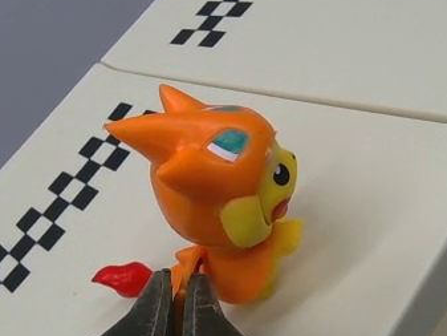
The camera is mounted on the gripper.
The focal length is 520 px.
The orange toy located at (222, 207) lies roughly 28 mm from the fingertips.
